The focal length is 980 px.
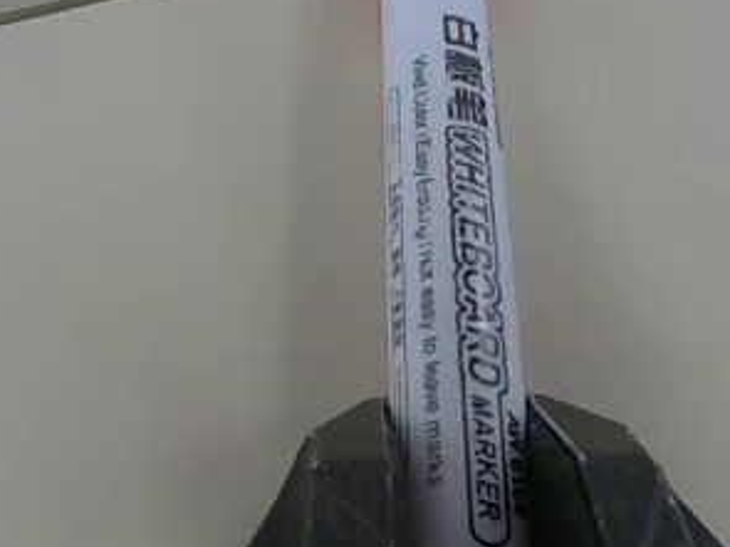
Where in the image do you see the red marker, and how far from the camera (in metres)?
(451,305), 0.097 metres

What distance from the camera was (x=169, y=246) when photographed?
120 mm

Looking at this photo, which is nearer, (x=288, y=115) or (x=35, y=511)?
(x=35, y=511)

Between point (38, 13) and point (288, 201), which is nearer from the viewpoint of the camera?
point (288, 201)

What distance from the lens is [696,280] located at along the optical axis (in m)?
0.112

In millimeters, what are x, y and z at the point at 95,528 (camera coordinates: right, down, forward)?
(-28, 27, 100)

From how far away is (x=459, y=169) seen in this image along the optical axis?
0.107 metres

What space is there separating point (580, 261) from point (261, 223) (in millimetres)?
38

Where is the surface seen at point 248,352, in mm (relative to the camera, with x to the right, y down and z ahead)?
(-13, 9, 110)

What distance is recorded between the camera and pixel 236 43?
13.9 cm

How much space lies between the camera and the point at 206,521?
9.9 cm

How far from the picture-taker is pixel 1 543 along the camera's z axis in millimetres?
100

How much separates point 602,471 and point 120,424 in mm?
55

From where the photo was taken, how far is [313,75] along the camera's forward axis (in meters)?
0.134

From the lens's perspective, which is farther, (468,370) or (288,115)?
(288,115)

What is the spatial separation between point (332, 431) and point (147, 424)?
0.030 meters

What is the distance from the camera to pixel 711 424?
103 mm

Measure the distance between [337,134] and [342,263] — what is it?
0.020 meters
